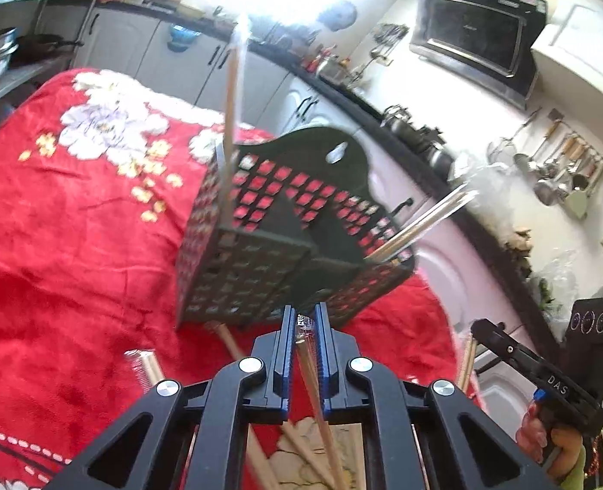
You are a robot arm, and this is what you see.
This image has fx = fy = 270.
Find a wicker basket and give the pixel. I can't spot any wicker basket.
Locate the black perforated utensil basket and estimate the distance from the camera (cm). [284, 245], 15 centimetres
